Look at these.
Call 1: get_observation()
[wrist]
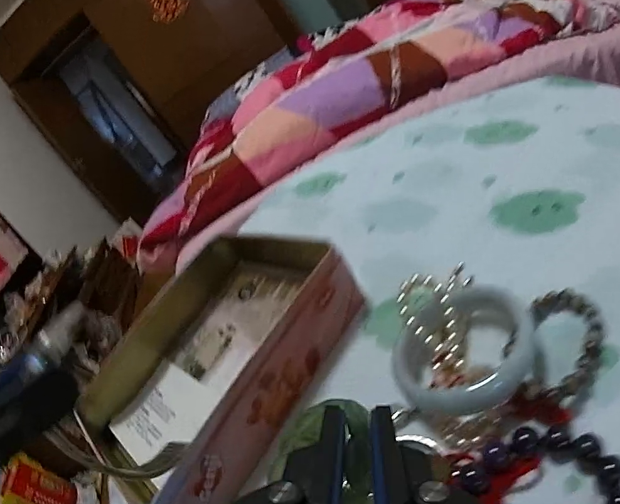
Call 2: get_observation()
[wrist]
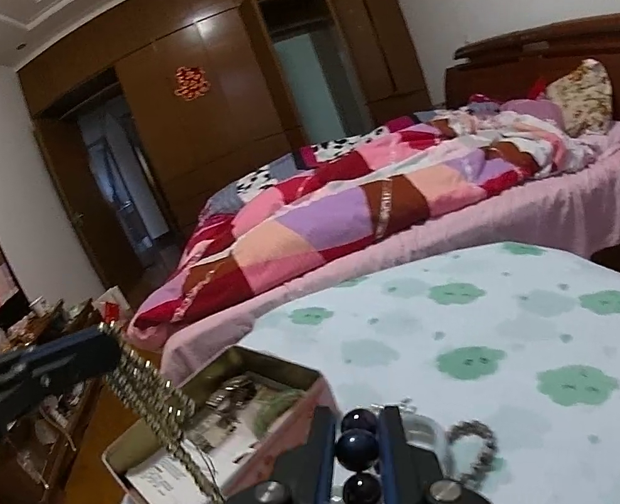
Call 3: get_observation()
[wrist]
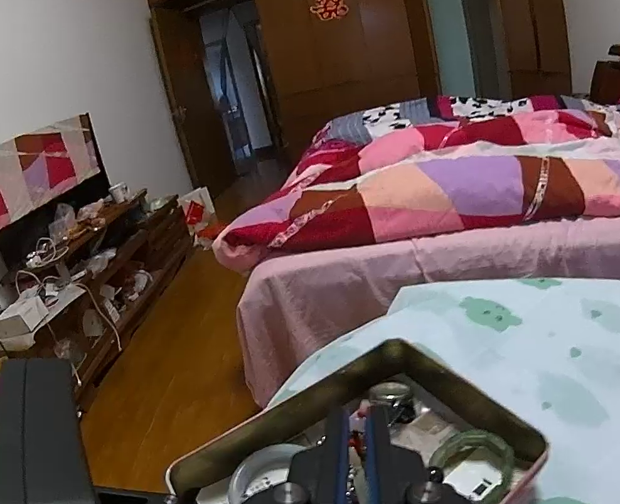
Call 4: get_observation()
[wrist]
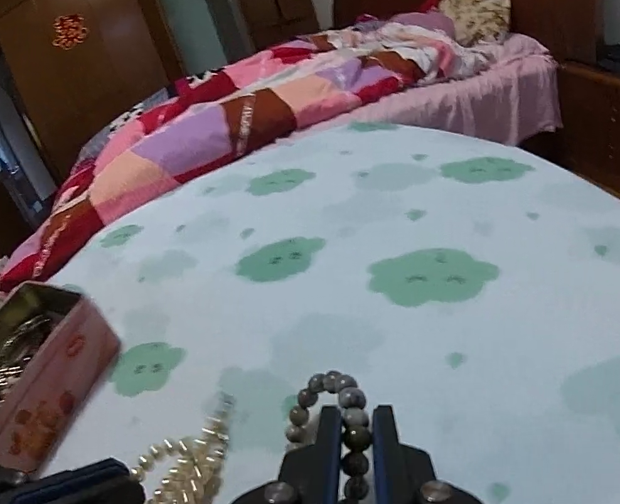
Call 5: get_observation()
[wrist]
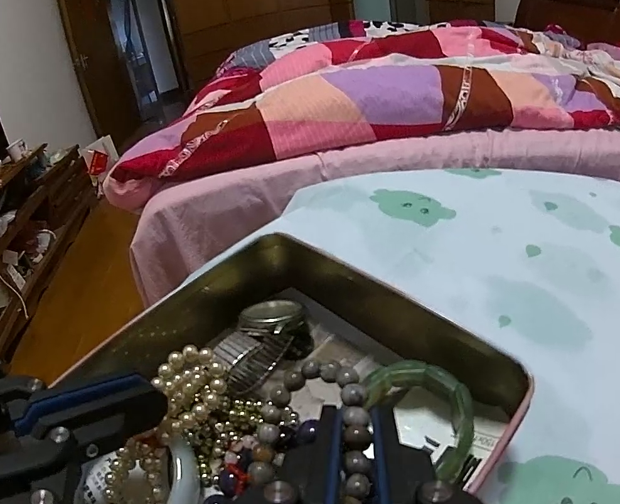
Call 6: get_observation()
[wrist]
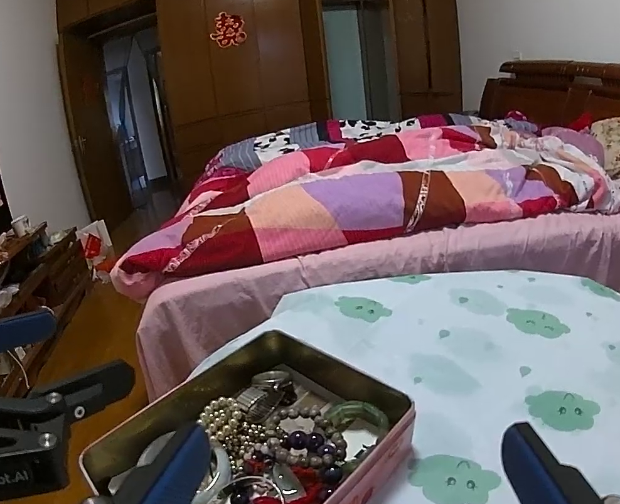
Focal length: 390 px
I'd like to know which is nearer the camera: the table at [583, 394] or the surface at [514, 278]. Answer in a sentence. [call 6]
The table at [583, 394] is the nearer one.
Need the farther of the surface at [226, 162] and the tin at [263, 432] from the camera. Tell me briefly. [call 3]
Looks like the surface at [226, 162].
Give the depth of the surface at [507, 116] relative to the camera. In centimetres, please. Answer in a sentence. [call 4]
The depth is 115.0 cm.
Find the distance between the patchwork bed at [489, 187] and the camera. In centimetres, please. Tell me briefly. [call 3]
Approximately 85.0 cm.
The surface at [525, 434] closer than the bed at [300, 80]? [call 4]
Yes.
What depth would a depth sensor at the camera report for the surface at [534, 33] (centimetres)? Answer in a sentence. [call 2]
That's 168.6 cm.
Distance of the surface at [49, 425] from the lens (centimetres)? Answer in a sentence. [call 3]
It's about 7.9 cm away.
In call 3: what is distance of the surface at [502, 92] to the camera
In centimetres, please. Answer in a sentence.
The surface at [502, 92] sits about 289.0 cm away.
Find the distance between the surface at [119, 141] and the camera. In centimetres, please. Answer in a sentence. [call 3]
The camera is 240.2 cm from the surface at [119, 141].
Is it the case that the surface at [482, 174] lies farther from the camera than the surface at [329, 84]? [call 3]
No.
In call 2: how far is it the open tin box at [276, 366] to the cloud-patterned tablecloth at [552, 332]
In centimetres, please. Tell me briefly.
28.5 cm or so.
